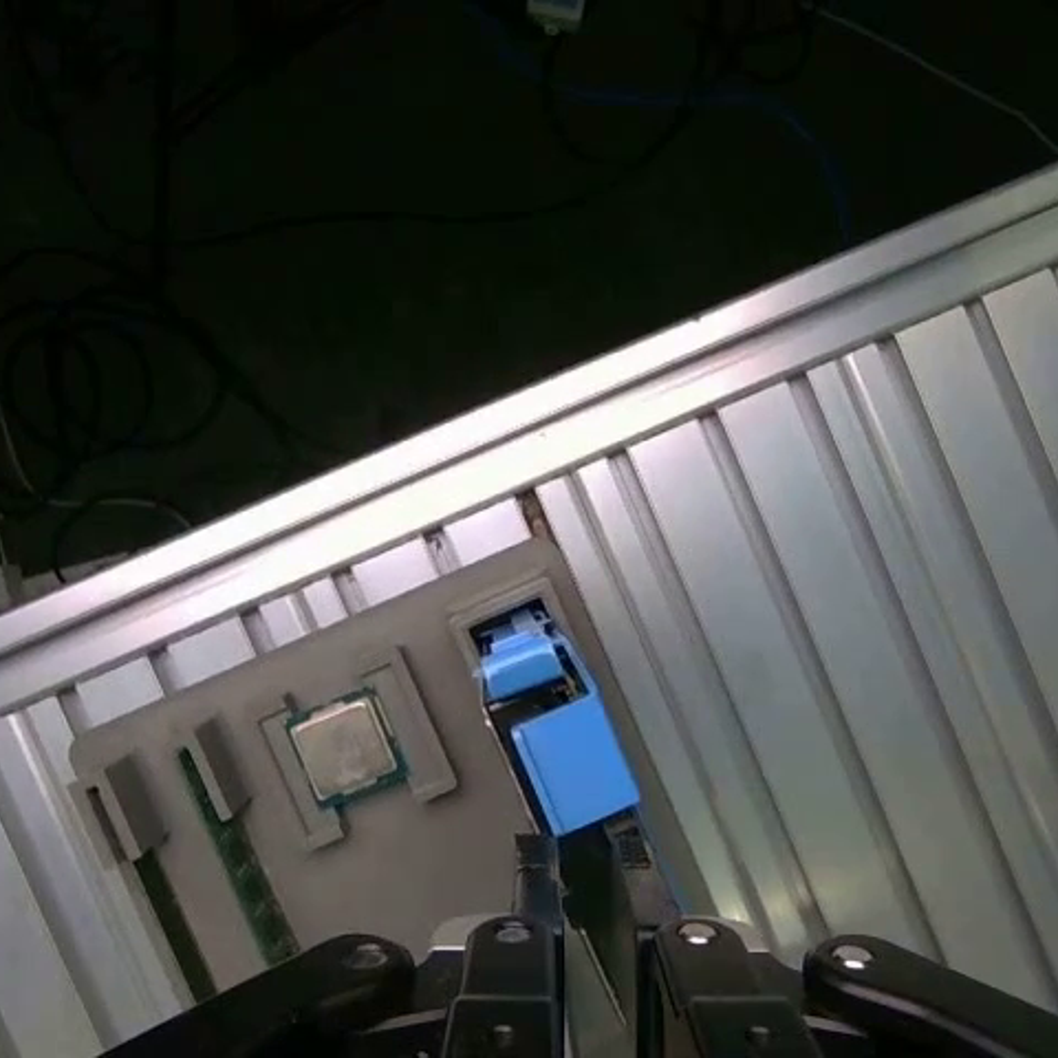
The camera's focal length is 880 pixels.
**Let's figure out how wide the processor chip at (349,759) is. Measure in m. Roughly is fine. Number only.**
0.03

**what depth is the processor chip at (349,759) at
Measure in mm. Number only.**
326

